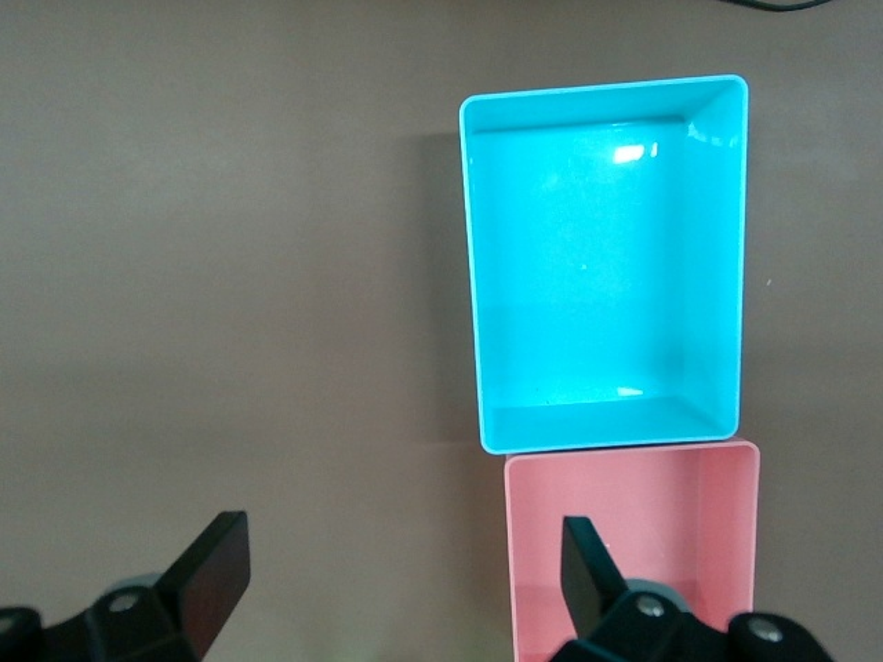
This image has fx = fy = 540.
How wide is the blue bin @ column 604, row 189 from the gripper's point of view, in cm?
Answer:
25.6 cm
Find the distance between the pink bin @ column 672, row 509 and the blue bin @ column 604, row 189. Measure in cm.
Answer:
36.7 cm
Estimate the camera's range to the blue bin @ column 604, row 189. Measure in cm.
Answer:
55.8 cm
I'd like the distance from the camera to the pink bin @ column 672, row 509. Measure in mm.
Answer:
606 mm
